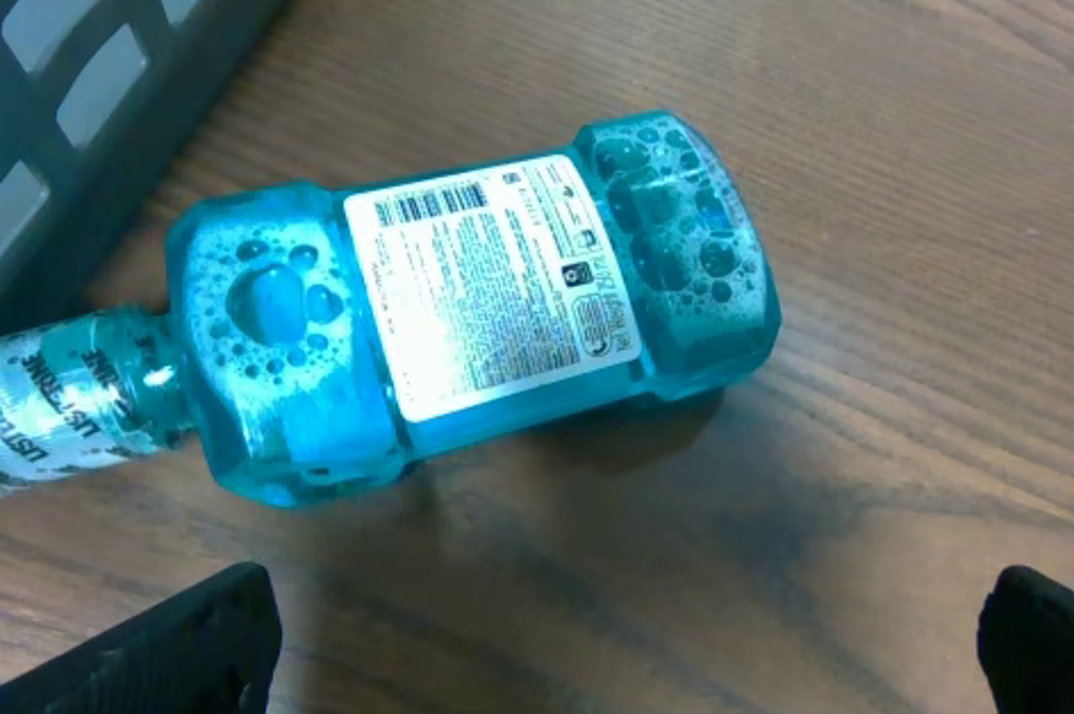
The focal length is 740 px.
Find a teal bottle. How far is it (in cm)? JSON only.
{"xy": [408, 314], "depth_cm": 15.5}
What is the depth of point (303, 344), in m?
0.148
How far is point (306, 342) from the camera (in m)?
0.148
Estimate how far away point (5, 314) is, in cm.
15.5
